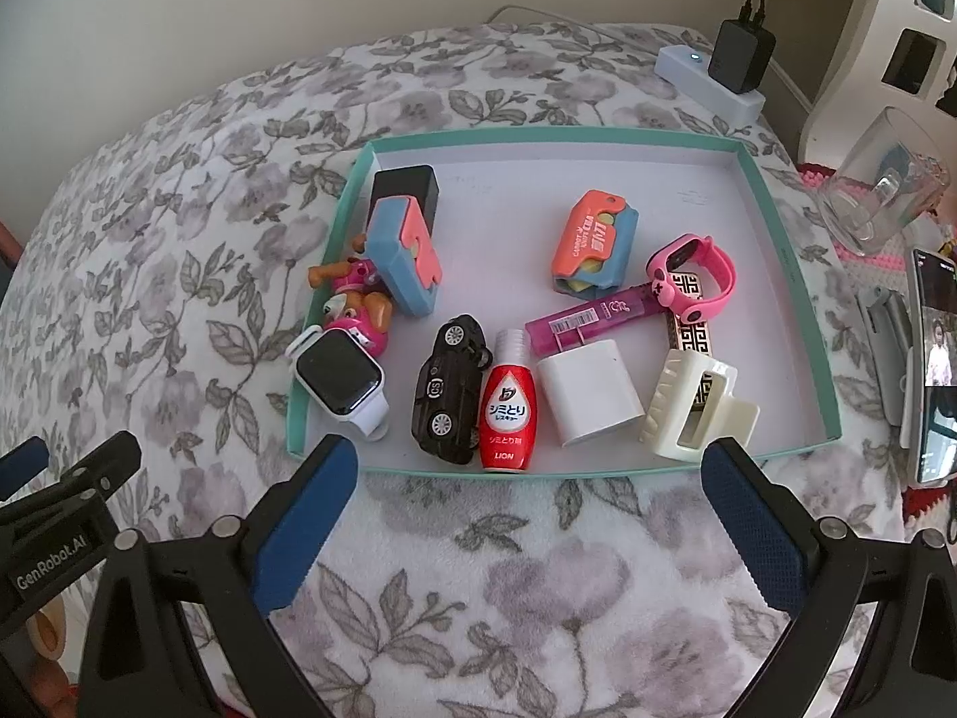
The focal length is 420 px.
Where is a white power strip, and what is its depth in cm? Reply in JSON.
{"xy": [702, 80], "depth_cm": 33.0}
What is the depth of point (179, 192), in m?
0.32
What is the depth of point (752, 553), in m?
0.07
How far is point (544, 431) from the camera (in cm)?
21.0
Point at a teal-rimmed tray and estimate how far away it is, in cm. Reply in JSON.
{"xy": [786, 252], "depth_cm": 23.3}
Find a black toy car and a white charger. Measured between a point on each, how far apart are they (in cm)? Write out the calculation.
Black toy car: pixel (448, 391), depth ≈ 19.2 cm
White charger: pixel (590, 391), depth ≈ 19.2 cm
Gap in the image plane ≈ 6.7 cm
Depth gap = 19.2 − 19.2 = 0.0 cm
Total distance = √(gap in the image plane² + depth gap²) = √(6.7² + 0.0²) = 6.7 cm
